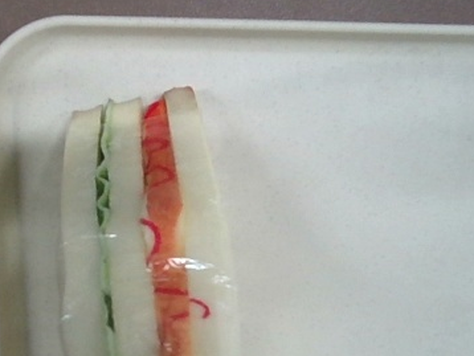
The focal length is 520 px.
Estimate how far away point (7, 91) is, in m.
0.191
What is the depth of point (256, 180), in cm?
20.5
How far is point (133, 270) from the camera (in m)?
0.144
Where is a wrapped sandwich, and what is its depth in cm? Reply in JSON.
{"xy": [143, 328], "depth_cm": 13.6}
